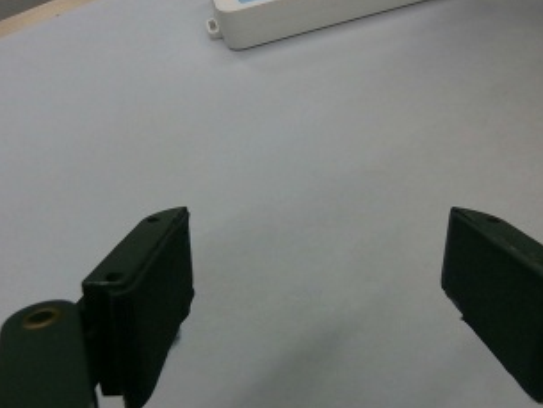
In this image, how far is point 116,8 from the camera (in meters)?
0.338

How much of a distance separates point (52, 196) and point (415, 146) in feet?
0.626

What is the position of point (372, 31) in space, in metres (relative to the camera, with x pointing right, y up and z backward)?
(0.069, 0.117, -0.258)

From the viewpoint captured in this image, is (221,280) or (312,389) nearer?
(312,389)

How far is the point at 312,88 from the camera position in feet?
0.758

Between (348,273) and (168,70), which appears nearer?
(348,273)

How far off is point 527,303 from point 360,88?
0.177 m

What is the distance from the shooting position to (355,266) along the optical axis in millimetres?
157

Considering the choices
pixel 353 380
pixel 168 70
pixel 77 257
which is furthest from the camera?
pixel 168 70

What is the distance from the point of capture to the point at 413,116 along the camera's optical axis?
0.204 metres

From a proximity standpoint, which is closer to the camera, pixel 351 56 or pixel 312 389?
pixel 312 389

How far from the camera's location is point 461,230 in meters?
0.089

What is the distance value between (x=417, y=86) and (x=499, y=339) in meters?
0.173

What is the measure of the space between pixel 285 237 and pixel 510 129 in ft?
0.414

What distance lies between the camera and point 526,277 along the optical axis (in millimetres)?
70

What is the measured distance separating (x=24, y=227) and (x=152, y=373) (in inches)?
6.33

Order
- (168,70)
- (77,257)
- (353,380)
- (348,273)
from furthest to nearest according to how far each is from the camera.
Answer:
(168,70) > (77,257) > (348,273) > (353,380)

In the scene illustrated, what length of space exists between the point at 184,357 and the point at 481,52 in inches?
9.20

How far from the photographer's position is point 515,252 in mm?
73

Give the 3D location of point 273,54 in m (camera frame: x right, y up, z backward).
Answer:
(0.001, 0.100, -0.259)

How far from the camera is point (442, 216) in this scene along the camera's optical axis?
6.48 inches

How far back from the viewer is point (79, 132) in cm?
23.9

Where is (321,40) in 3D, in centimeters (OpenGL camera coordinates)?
(3.4, 11.1, -26.1)
